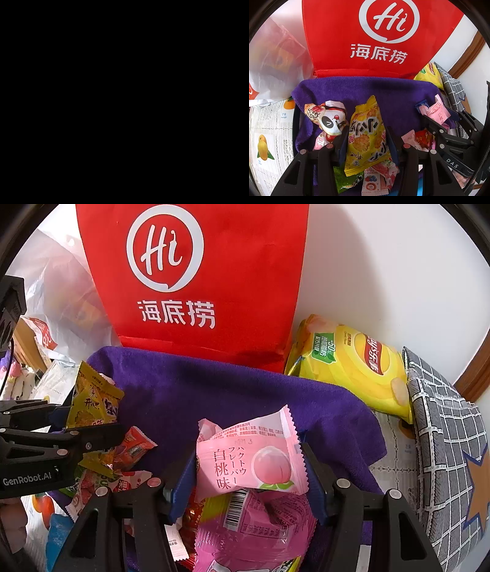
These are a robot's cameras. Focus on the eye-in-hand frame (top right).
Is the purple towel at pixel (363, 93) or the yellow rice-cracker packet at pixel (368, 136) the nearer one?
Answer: The yellow rice-cracker packet.
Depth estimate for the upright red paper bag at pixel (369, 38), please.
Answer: 10.4 centimetres.
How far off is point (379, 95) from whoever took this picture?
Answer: 19.6 centimetres.
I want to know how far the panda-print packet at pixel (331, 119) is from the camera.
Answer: 9.8 centimetres.
